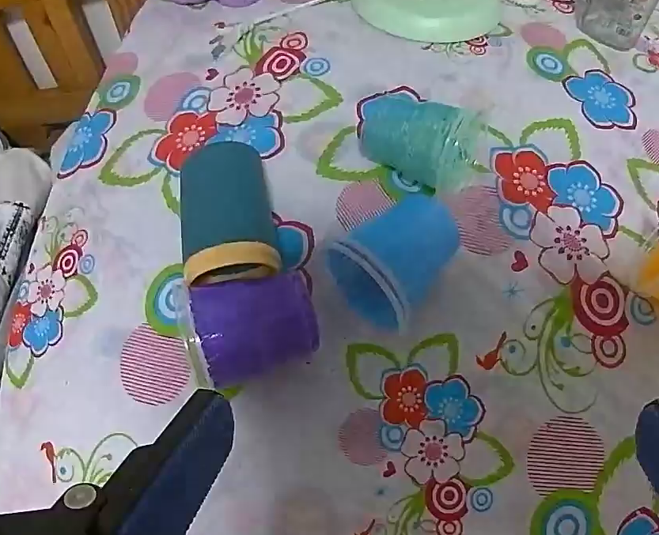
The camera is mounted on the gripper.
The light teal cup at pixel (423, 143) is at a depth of 33 cm.
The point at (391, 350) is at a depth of 33 cm.
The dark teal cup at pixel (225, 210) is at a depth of 32 cm.
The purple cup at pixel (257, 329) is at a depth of 28 cm.
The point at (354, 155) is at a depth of 40 cm.
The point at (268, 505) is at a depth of 29 cm.
